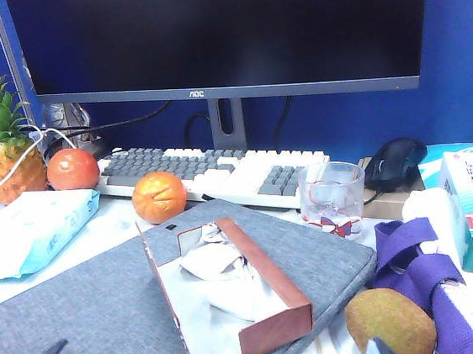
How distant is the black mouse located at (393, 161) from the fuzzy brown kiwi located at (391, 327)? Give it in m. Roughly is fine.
They're about 0.29 metres apart.
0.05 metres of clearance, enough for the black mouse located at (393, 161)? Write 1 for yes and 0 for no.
0
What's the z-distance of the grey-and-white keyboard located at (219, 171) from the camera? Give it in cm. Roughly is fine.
Its depth is about 63 centimetres.
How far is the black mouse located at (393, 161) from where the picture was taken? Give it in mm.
Close to 516 millimetres.
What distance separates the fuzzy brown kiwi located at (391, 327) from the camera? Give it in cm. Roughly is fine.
28 centimetres.
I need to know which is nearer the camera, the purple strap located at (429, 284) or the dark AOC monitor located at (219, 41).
The purple strap.
